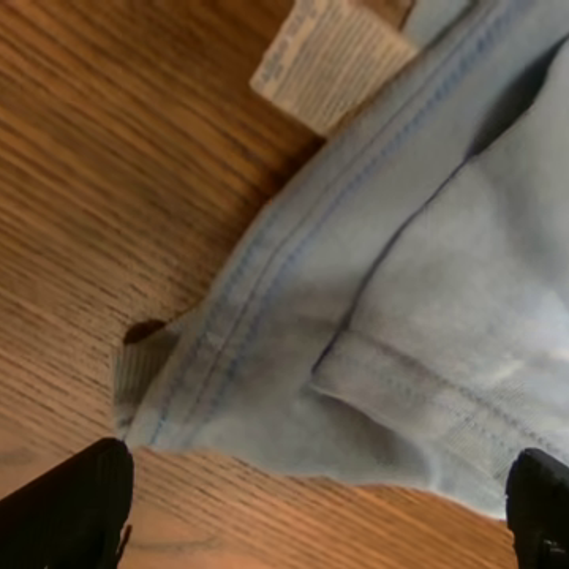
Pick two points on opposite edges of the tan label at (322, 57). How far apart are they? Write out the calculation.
Real size ≈ 2.4 cm
Opposite edges: (281, 28), (374, 94)
Size in the image = √((374 - 281)² + (94 - 28)²) = 114 px
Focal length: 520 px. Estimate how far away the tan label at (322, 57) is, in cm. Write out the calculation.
Distance from the camera = focal length · real size / size in the image = 520 · 2.4 / 114 = 10.9 cm
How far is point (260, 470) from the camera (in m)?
0.15
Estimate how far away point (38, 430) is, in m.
0.14
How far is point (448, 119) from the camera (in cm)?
11.6
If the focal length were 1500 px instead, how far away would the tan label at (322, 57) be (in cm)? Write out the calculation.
Distance from the camera = focal length · real size / size in the image = 1500 · 2.4 / 114 = 31.6 cm
